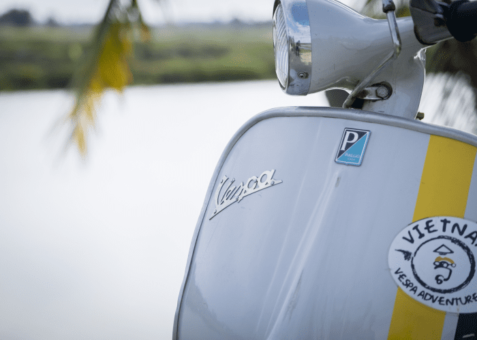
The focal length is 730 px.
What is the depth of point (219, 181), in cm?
102.1
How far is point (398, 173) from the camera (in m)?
0.862
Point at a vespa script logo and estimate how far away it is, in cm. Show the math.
Pixel: (241, 190)
Endpoints: (214, 201), (274, 173)
Size in pixels = √((274 - 214)² + (201 - 173)²) = 66 px
Actual size ≈ 8.7 cm
Depth = focal length · actual size / size in pixels = 730 · 8.7 / 66 = 96.2 cm
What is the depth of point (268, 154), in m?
0.958
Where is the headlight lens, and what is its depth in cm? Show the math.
Pixel: (281, 46)
Endpoints: (278, 5), (283, 88)
Size in pixels = √((283 - 278)² + (88 - 5)²) = 83 px
Actual size ≈ 11.4 cm
Depth = focal length · actual size / size in pixels = 730 · 11.4 / 83 = 100.3 cm
